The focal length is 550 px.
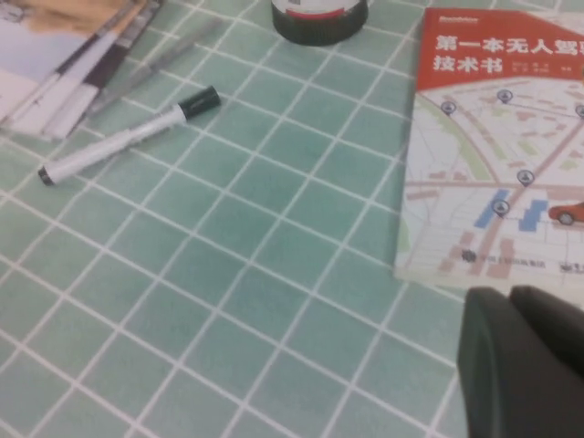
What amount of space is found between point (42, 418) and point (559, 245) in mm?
320

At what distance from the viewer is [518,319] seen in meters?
0.096

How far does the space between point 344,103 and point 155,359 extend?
0.776 feet

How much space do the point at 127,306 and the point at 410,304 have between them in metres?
0.179

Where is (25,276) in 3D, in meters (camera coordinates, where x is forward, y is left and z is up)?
(0.376, 0.176, -0.035)

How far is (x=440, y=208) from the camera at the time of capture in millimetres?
353

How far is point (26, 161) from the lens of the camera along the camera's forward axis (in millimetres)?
432

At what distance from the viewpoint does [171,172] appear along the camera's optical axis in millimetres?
412

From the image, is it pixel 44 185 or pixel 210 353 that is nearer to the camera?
pixel 210 353

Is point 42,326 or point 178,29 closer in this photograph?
point 42,326

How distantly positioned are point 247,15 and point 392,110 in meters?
0.173

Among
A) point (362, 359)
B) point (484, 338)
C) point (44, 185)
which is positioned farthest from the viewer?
point (44, 185)

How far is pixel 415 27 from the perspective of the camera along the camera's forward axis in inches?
18.52

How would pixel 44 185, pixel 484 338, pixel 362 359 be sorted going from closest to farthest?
pixel 484 338
pixel 362 359
pixel 44 185

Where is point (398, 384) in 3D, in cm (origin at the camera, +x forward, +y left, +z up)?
(31.1, -6.4, -9.0)

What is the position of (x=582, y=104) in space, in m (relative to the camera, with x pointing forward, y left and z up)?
(0.385, -0.206, 0.084)

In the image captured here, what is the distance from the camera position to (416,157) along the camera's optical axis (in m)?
0.377

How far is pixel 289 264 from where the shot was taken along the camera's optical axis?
35.9 centimetres

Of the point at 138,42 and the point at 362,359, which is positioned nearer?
the point at 362,359

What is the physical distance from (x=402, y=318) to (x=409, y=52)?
0.771 feet

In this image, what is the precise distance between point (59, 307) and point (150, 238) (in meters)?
0.072

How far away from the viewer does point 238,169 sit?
40.7 cm

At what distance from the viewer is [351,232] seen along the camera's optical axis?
14.47 inches
